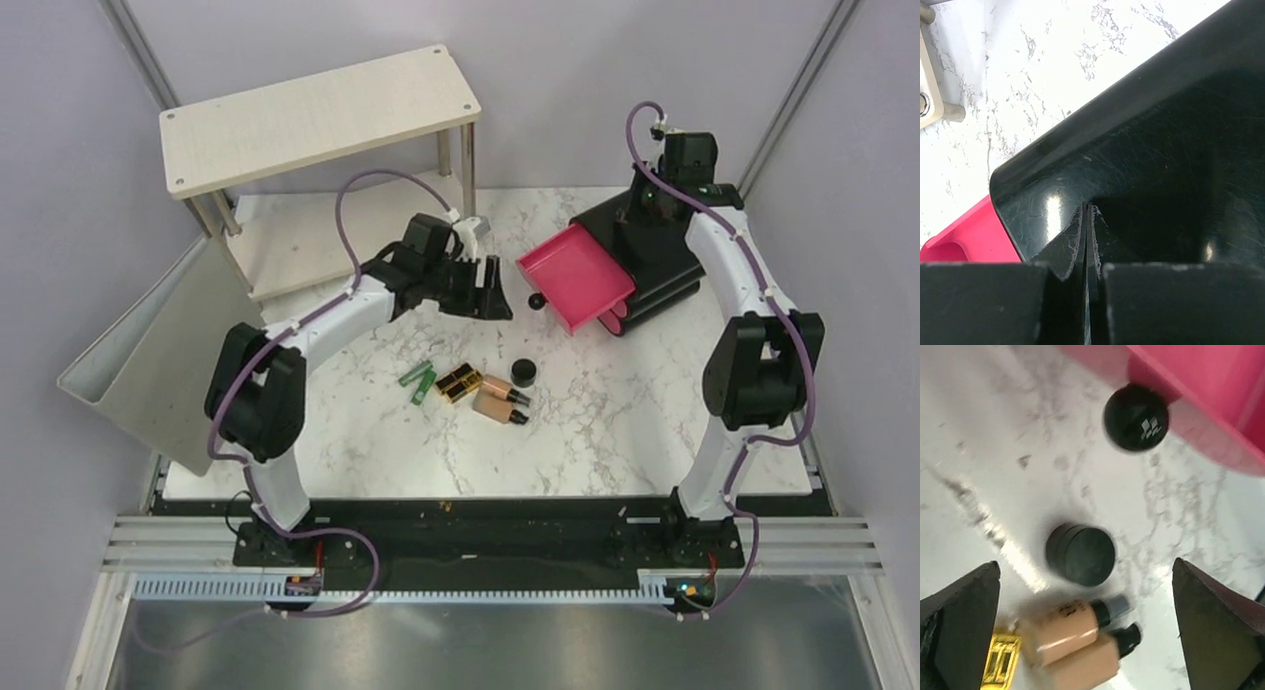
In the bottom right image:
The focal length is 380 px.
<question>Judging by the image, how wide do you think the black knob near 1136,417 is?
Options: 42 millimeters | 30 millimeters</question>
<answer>30 millimeters</answer>
